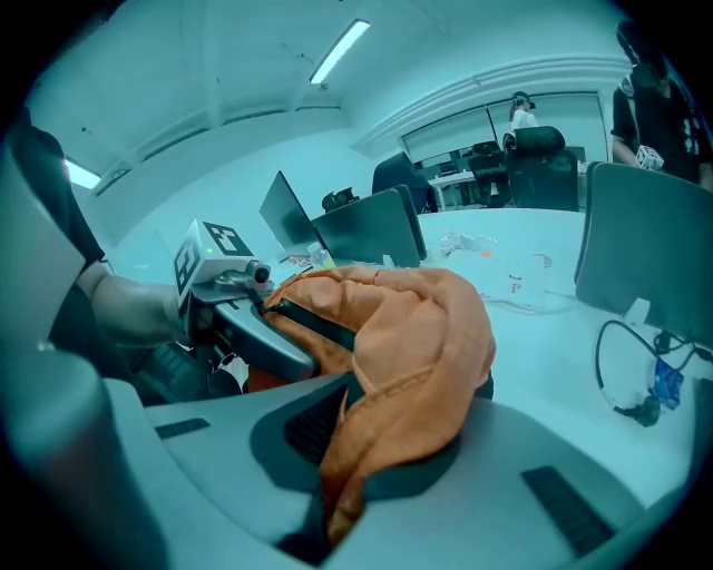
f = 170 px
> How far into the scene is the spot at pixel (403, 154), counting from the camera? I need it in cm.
91.5 cm
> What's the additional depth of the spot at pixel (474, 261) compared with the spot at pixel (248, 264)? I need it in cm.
23.6 cm
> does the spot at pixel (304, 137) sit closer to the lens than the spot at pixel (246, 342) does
No
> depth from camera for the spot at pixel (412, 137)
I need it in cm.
245.3 cm
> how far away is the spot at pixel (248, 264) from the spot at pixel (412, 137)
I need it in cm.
381.7 cm
